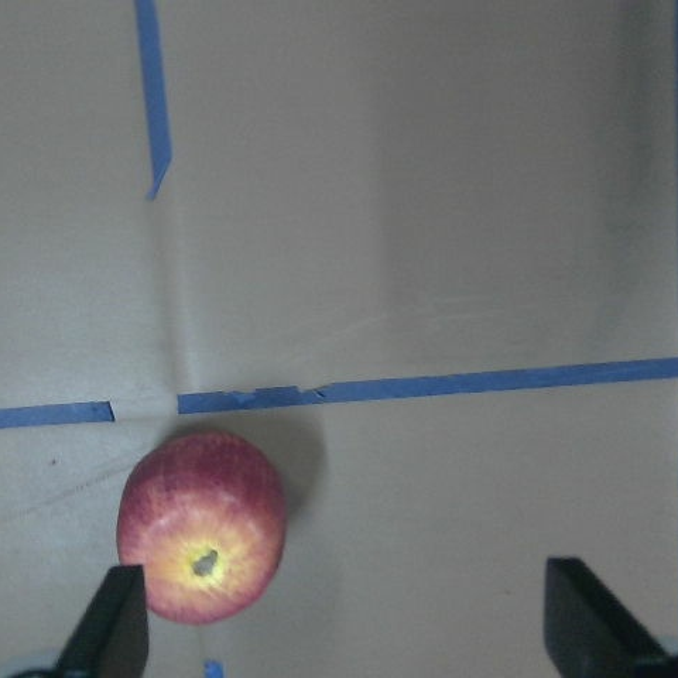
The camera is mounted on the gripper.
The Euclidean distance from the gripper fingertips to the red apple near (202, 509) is 0.12 meters.
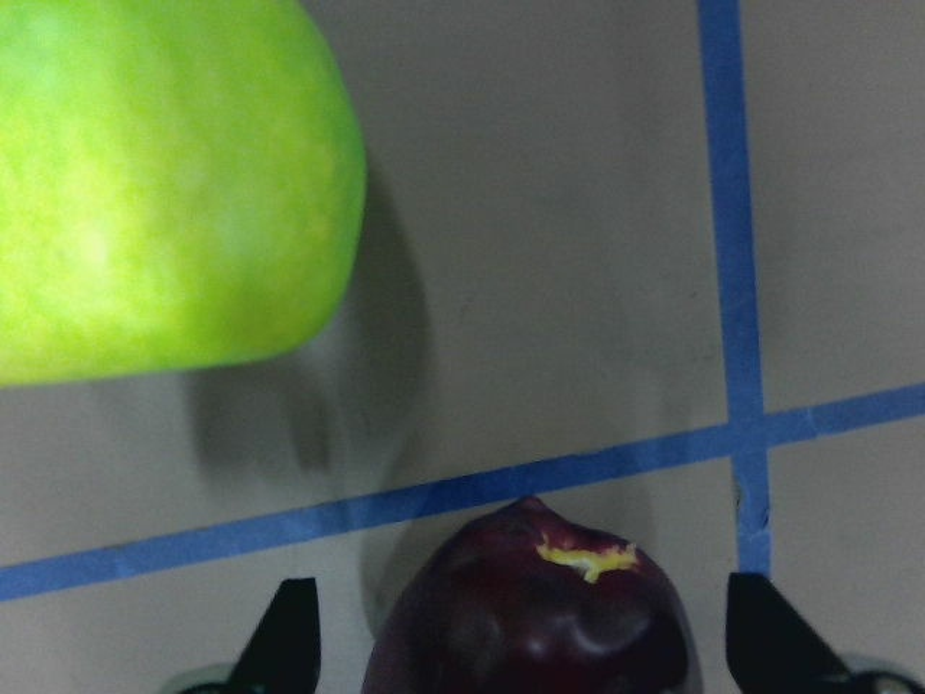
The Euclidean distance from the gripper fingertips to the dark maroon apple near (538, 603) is 0.02 meters.
